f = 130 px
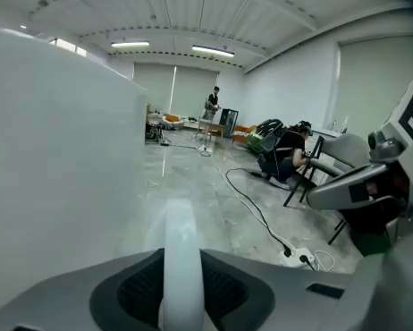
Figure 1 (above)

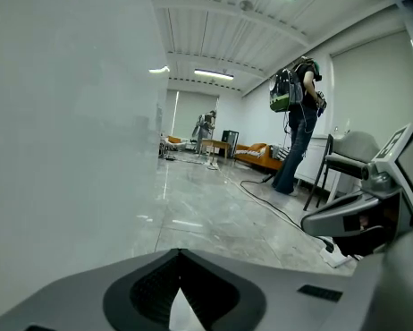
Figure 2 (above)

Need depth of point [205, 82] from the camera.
5051 millimetres.
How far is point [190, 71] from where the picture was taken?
4338 millimetres.
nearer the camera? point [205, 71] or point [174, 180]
Point [174, 180].
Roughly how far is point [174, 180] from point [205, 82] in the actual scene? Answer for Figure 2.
5316 millimetres.
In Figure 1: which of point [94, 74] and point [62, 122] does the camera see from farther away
Point [94, 74].
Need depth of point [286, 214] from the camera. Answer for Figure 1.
942 millimetres.
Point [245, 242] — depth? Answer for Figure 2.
438 millimetres.
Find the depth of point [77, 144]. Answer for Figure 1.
144 millimetres.
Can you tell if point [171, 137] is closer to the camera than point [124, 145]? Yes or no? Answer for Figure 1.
No.
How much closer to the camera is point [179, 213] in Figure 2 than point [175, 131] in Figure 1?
3271 millimetres.
